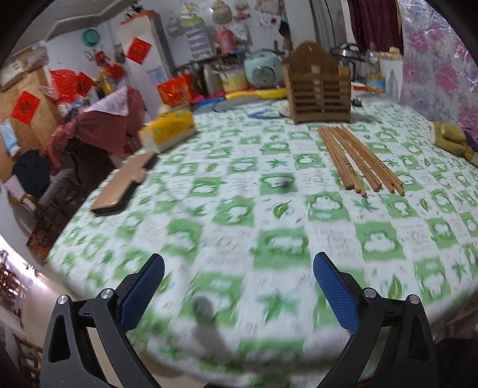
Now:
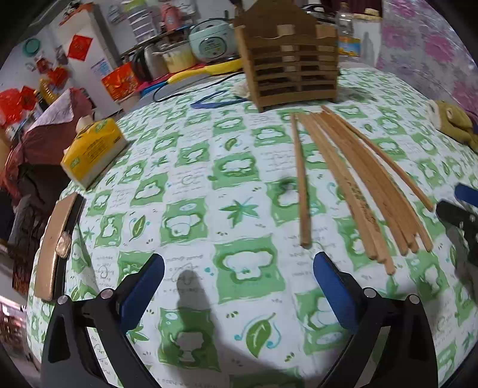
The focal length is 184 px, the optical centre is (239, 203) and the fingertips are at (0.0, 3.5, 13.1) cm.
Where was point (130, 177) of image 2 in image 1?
[202, 148]
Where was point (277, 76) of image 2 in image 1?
[308, 101]
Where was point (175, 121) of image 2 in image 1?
[235, 123]
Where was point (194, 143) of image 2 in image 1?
[250, 135]
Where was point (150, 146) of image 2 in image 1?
[216, 134]
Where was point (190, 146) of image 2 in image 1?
[247, 136]
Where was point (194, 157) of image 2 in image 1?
[250, 142]
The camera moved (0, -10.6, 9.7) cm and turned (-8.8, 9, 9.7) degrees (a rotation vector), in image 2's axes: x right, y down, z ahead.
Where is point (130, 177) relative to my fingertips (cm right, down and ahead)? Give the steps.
In image 1: (202, 148)
Lens distortion: large, but it mostly cancels out here
Without the rotation = (202, 148) rotated by (8.8, -9, -9.7) degrees = (155, 122)
Shift in y = 122 − 177 = -55 px
Pixels from centre = 122 − 203 = -81 px
Depth = (focal length × move down − pixels from centre × move ahead) ÷ shift = (184 × (-10.6) − (-81) × 9.7) ÷ (-55) = (-1950.4 − (-785.7)) ÷ (-55) = -1164.7 ÷ (-55) = 21.2 cm
Right of the camera ≈ -14.6 cm
Down from the camera ≈ -3.5 cm
From the fingertips = (right, down, depth) − fingertips = (-14.6, -3.5, 21.2) − (0.0, 3.5, 13.1) = (-14.6, -7.0, 8.1) cm
If I closed now, would that point be between the fingertips? no
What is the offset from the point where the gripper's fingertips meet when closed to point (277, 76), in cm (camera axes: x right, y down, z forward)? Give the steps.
In image 1: (308, 101)
Lens distortion: too large to triangulate
Depth ≈ 21.0 cm
Right of the camera ≈ 5.2 cm
Down from the camera ≈ -17.9 cm
From the fingertips = (right, down, depth) − fingertips = (5.2, -17.9, 21.0) − (0.0, 3.5, 13.1) = (5.2, -21.4, 7.9) cm
If I closed now, would that point be between the fingertips? no
